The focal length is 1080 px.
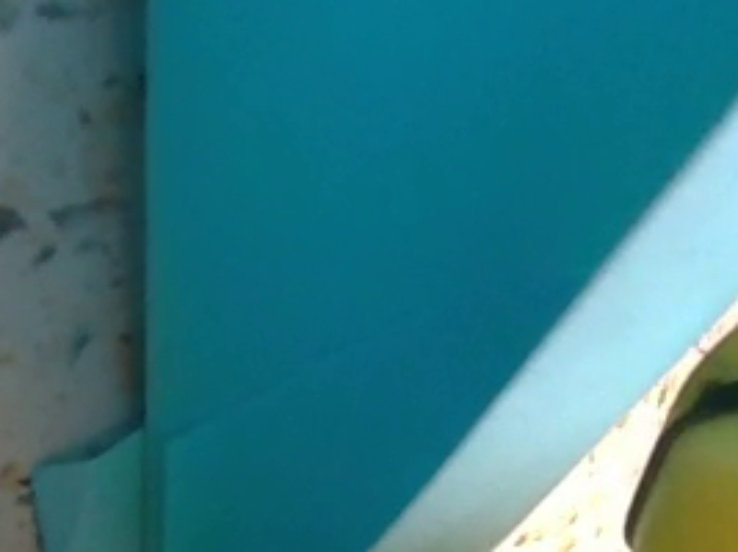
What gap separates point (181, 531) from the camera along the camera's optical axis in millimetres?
62

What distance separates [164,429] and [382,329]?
1.6 centimetres

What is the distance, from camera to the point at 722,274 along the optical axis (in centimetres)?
4.9

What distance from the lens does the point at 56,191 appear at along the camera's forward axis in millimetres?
53

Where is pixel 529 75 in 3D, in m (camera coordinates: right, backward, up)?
(0.006, -0.042, 0.008)

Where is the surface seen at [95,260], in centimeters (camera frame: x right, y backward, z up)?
(-1.4, -5.6, 0.1)

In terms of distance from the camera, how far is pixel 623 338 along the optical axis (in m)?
0.049

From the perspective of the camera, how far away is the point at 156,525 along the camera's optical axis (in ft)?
0.206

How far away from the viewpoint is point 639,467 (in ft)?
0.383

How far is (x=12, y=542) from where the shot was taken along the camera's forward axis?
5.8cm

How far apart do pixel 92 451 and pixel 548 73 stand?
34mm

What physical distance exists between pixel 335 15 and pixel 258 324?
0.62 inches

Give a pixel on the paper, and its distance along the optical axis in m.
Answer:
(485, 78), 0.043 m

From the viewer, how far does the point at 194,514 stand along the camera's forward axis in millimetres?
61
